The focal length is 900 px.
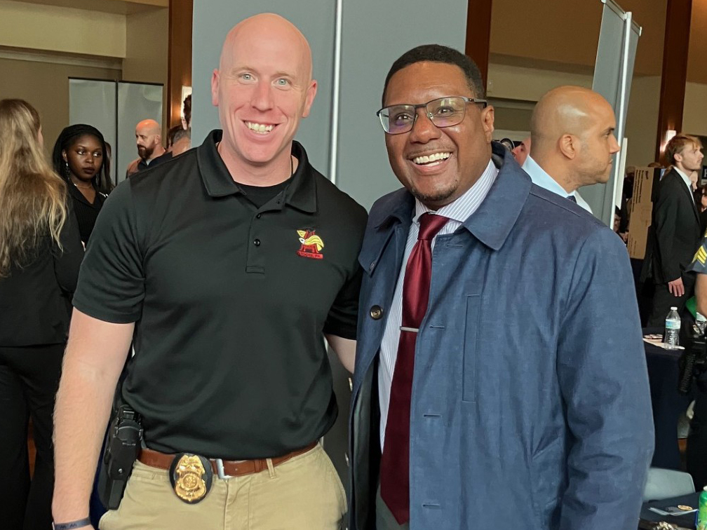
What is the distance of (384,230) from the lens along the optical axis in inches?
66.5

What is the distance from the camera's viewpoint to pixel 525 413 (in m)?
1.44

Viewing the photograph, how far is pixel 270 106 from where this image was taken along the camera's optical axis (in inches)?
64.4

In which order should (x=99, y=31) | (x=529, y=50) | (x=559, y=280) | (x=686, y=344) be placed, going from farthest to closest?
1. (x=529, y=50)
2. (x=99, y=31)
3. (x=686, y=344)
4. (x=559, y=280)

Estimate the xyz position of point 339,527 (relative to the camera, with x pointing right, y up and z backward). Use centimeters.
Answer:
(-3, -52, -179)

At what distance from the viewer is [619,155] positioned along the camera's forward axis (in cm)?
465

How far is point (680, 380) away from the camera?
3.21 m

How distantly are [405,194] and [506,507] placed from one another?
607 mm

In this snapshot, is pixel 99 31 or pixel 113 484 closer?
pixel 113 484

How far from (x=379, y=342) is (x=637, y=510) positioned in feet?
1.66

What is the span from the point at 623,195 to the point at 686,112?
153 inches

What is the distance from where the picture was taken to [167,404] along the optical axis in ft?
5.32

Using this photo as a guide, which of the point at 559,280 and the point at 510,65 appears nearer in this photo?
the point at 559,280

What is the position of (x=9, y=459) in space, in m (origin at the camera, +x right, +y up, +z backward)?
(-1.26, -0.71, -3.32)

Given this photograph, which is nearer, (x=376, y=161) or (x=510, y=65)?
(x=376, y=161)

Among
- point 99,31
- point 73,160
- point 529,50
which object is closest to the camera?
point 73,160

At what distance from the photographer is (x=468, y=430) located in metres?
1.47

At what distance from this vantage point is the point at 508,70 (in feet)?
39.1

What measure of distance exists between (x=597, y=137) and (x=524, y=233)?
1956 millimetres

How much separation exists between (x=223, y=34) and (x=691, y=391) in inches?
84.2

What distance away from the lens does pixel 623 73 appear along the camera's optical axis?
13.9ft

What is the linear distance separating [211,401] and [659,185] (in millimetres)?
5835

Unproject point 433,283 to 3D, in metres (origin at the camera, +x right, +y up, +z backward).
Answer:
(0.14, -0.03, -1.53)
